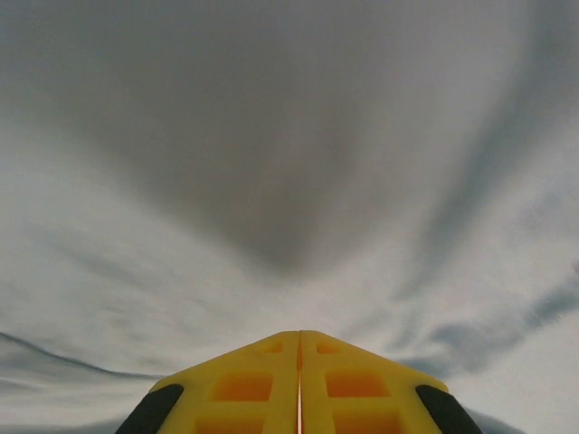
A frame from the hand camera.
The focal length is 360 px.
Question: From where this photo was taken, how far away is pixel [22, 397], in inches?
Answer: Pixel [22, 397] appears at a camera distance of 4.9 inches.

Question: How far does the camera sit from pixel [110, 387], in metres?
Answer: Along the camera's viewing axis, pixel [110, 387] is 0.130 metres out.

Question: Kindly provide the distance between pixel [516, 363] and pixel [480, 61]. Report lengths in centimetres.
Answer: Measured point to point, pixel [516, 363] and pixel [480, 61] are 15.8 centimetres apart.

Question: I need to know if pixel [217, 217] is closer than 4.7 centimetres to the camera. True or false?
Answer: False

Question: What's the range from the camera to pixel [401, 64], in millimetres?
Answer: Pixel [401, 64] is at a depth of 87 millimetres.

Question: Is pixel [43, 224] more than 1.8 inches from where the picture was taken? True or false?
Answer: True

